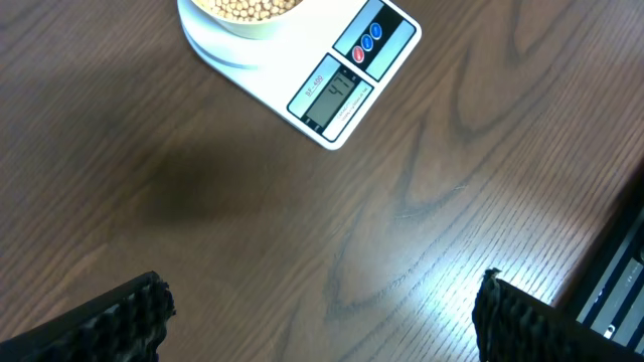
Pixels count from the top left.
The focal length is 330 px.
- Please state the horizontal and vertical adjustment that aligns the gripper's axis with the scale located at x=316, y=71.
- 1 cm to the left / 3 cm up
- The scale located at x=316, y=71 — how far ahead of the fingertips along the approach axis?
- 25 cm
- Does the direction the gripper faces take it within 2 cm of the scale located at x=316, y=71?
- no
